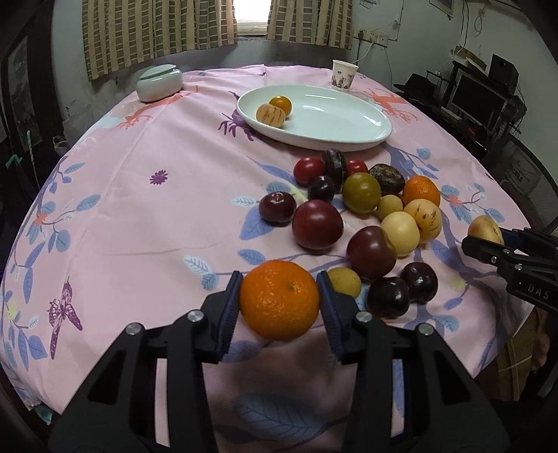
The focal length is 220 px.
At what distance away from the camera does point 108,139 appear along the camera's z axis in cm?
29.6

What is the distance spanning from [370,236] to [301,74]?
0.648 meters

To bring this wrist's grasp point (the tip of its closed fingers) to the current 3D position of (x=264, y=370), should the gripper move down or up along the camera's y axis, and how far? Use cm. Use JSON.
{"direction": "down", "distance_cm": 5.2}

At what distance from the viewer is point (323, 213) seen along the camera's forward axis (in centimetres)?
15.6

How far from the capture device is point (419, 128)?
35.8 cm

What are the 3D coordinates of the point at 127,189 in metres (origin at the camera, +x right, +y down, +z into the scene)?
(-0.185, -0.039, 0.212)

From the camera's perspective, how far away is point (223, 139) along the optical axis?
0.283m

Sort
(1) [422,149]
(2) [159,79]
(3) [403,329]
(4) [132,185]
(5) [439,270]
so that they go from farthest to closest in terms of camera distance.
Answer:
(2) [159,79] > (1) [422,149] > (4) [132,185] > (5) [439,270] > (3) [403,329]

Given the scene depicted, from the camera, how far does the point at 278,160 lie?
0.249 meters

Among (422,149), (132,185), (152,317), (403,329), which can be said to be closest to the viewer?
(403,329)

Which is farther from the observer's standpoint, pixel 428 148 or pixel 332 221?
pixel 428 148

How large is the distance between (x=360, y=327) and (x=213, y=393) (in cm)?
9.1

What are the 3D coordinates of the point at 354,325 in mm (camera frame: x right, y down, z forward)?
(30, 41, 73)

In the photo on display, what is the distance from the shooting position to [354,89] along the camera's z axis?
1.627 ft

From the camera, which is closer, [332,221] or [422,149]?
[332,221]

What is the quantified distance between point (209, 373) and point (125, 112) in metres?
0.588

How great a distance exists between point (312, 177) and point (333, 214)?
0.210ft

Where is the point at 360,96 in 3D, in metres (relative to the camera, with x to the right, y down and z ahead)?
(0.211, -0.325, 0.458)

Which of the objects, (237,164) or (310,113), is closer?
(237,164)

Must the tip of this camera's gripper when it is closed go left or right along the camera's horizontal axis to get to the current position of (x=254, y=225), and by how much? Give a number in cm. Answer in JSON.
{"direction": "left", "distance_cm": 2.1}

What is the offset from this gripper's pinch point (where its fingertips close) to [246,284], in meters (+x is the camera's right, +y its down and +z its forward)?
(-0.016, -0.003, -0.026)

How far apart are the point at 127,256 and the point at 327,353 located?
0.584ft

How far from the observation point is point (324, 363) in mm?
106

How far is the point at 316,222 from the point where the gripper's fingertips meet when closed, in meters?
0.049

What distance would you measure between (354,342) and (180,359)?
61 mm

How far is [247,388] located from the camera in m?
0.093

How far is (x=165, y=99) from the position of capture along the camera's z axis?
43.7 cm
